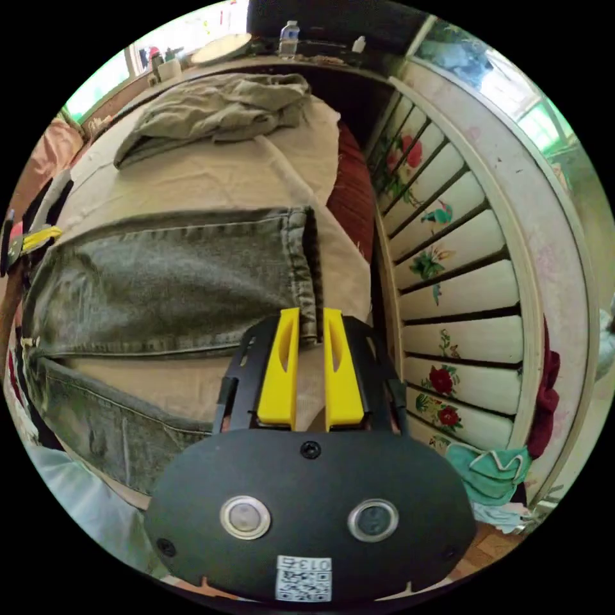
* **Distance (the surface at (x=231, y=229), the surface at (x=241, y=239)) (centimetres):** 2
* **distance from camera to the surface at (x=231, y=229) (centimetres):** 20
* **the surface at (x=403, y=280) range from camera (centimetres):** 78
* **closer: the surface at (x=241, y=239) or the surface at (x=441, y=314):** surface at (x=241, y=239)
